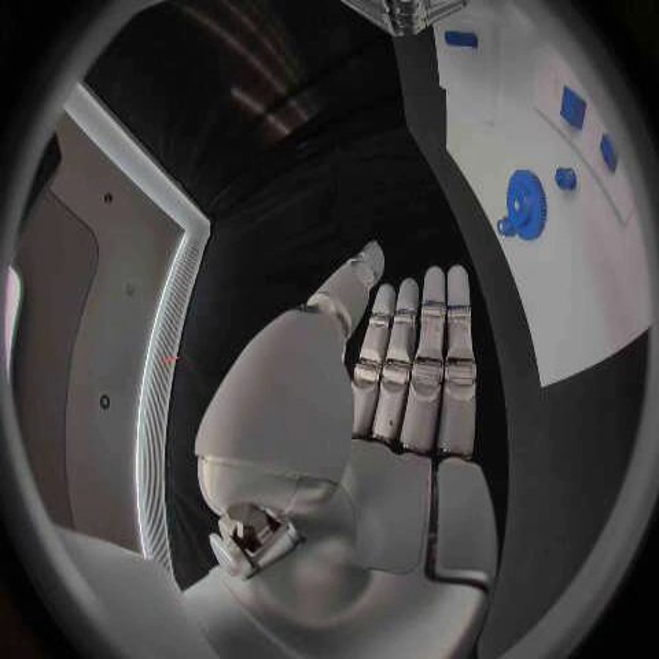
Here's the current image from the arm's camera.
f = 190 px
Looking at this photo, what's the depth of point (391, 232) (centimetres)? No need to be exact. Leave out the unit.
=> 76
How much greater is the camera distance to point (231, 157) than to point (435, 201) (centimetres)? No need to be exact. Leave out the unit.
=> 33
Quick one: depth of point (455, 153) (centimetres)? No need to be exact. Leave out the unit.
=> 24
What distance separates point (276, 150) from the camera (centimetres)? No need to be exact. Leave out the unit.
=> 105
Estimate the camera's range to point (278, 202). Use centimetres. No need to be exact. Leave out the unit.
=> 111
